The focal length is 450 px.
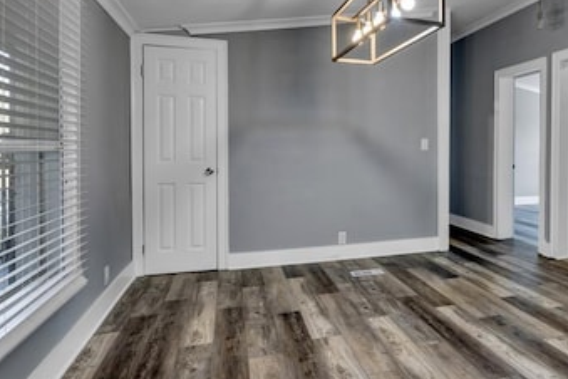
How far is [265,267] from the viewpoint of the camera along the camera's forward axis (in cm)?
450

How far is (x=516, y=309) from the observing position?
9.54 ft

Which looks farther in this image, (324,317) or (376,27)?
(324,317)

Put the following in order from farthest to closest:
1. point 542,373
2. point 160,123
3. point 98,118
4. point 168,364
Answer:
1. point 160,123
2. point 98,118
3. point 168,364
4. point 542,373

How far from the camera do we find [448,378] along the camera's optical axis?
2.17 m

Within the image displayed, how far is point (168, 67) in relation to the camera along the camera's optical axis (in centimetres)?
427

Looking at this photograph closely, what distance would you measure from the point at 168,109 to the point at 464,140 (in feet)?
11.8

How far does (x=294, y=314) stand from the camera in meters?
3.21

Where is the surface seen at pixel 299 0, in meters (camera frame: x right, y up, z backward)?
(0.14, 1.57, -3.70)

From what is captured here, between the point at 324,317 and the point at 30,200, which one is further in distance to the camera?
the point at 324,317

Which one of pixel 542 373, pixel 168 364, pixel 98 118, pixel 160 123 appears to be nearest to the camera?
pixel 542 373

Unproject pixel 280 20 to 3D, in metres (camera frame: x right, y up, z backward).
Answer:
(-0.01, 1.60, -4.27)

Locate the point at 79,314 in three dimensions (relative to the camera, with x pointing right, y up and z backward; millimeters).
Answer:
(-1098, -687, -2981)

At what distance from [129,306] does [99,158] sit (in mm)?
1086

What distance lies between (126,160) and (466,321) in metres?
2.93

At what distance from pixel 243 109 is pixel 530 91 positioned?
22.3ft

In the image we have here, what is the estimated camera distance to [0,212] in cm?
209

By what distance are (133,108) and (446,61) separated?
3.01 meters

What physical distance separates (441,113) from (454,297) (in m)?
2.07

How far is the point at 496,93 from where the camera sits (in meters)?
4.74

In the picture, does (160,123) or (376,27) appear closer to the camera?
(376,27)

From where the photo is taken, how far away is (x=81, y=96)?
2901mm

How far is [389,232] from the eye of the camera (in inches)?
180
